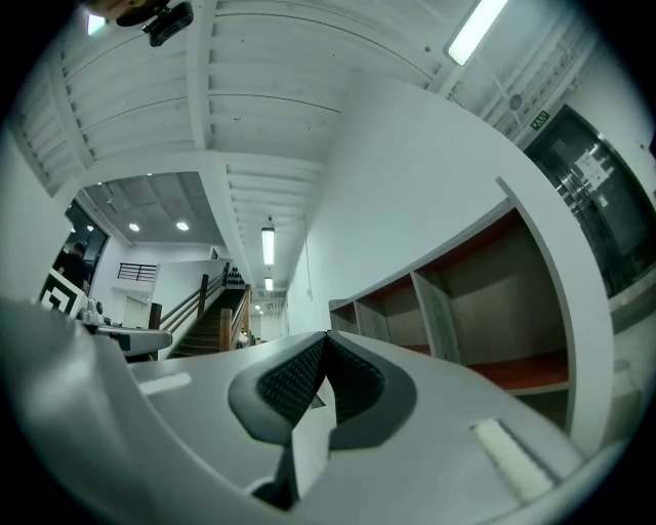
Query: Which is the far one, the surface at 305,325 or the surface at 270,160?
Result: surface at 305,325
Query: Where along the depth axis is the surface at 418,164, counting from the camera (feet)? Just the number.
Result: 1.4
Query: Guess how far the surface at 267,199 is from the lens. Measure in feet. Just the number.
Result: 6.4
Query: Can you tell me whether the surface at 197,352 or the surface at 212,297 is closer to the camera?
Result: surface at 197,352
Query: What distance separates the surface at 193,174 from the camera (feet)? Just the number.
Result: 11.8
